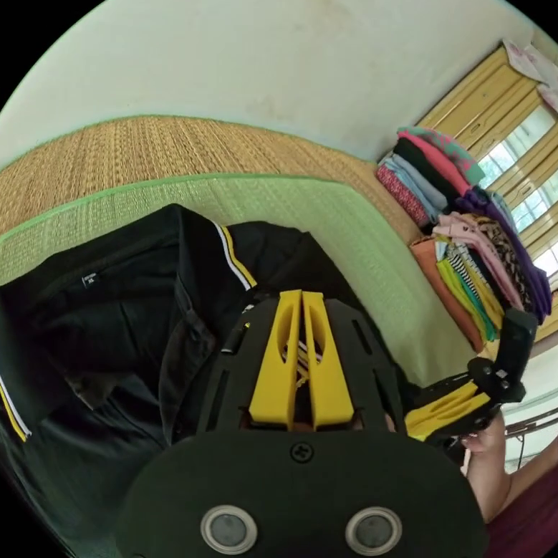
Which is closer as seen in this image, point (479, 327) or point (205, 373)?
point (205, 373)

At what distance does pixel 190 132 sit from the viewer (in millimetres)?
567

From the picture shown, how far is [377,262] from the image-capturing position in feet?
1.894

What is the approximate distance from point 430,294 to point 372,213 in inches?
16.83

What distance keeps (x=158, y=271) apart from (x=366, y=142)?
172.3 centimetres

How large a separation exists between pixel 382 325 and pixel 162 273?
1.508ft

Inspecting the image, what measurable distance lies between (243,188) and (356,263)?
36.0 cm

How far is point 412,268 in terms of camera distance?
26.82 inches

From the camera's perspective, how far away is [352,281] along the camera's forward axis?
0.466m

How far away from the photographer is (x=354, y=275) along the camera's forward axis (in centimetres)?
48.5

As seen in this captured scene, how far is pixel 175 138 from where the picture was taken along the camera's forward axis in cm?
51.3

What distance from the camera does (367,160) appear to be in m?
1.512

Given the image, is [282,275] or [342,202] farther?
[342,202]

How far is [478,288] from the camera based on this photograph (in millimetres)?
537

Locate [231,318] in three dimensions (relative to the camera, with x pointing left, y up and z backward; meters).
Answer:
(0.068, -0.054, -0.276)

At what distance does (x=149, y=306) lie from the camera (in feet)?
0.779

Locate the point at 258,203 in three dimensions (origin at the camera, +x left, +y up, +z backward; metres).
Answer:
(0.052, 0.190, -0.490)

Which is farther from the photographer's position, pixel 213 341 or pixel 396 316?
pixel 396 316

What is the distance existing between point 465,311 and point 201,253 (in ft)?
3.141

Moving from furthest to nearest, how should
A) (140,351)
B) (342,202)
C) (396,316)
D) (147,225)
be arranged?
(342,202), (396,316), (147,225), (140,351)

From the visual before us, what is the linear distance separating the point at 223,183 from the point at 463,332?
106.2cm

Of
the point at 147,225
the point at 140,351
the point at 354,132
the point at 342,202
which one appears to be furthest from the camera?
the point at 354,132

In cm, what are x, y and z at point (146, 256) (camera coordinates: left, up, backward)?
(19.9, 3.7, -27.0)
